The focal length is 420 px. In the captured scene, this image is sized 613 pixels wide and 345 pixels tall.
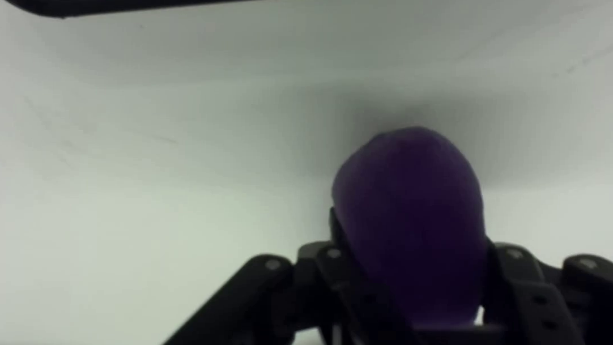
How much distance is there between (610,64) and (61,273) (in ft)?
0.91

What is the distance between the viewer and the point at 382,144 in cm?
14.9

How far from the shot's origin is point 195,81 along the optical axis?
182mm

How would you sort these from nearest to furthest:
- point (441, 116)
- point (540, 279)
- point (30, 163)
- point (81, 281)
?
point (540, 279) → point (441, 116) → point (30, 163) → point (81, 281)

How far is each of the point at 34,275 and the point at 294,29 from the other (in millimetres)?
193

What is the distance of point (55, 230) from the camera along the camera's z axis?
21.8 cm

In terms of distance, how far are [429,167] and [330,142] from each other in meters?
0.06

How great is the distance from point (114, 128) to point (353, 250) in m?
0.13

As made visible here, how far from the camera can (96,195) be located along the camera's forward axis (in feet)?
0.68

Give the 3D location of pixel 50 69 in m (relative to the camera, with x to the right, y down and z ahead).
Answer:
(-0.113, -0.045, 0.188)

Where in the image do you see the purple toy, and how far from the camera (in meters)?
[411, 195], 0.132 meters

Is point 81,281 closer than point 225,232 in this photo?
No

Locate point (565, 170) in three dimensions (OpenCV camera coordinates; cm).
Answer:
(11.1, -0.1, 17.5)

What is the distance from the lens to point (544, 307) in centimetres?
9.2

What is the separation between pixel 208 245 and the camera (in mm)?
210

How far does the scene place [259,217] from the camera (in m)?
0.20

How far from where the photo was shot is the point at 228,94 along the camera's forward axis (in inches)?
7.16

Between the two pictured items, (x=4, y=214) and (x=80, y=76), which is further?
(x=4, y=214)
